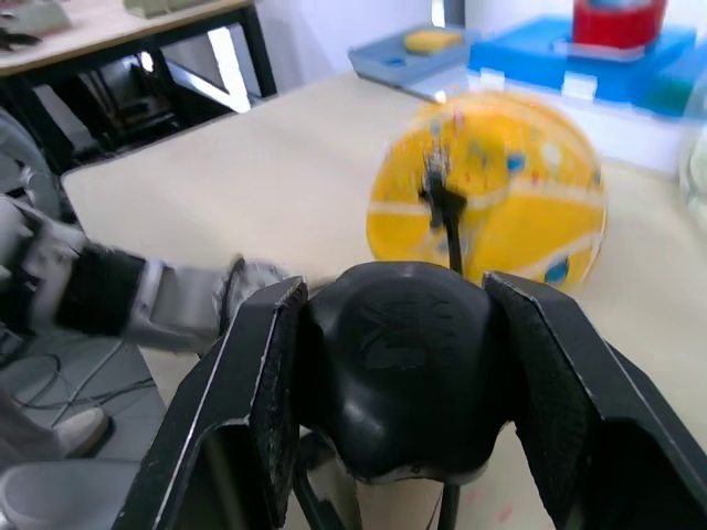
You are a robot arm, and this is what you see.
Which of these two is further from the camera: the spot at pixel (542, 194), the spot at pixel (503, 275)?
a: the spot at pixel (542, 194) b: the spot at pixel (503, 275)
a
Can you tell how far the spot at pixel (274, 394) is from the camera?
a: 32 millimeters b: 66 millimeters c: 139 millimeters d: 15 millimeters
b
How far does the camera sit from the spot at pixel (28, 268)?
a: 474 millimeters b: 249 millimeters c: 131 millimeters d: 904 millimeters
b
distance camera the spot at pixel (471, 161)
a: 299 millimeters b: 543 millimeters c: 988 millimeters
a
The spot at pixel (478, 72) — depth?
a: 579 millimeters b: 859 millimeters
a
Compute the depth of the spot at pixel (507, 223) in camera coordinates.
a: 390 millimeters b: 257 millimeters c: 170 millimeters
b
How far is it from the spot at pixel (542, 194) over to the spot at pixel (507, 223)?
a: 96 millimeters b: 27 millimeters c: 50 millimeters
b
